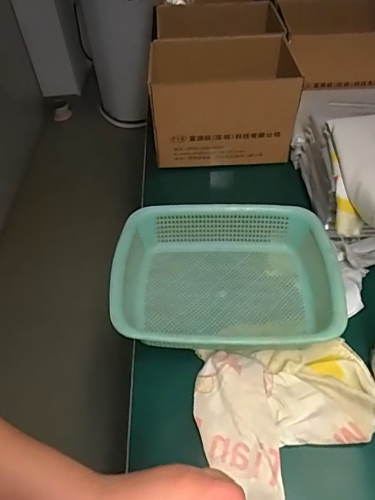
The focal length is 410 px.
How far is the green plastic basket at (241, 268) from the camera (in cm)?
57.7
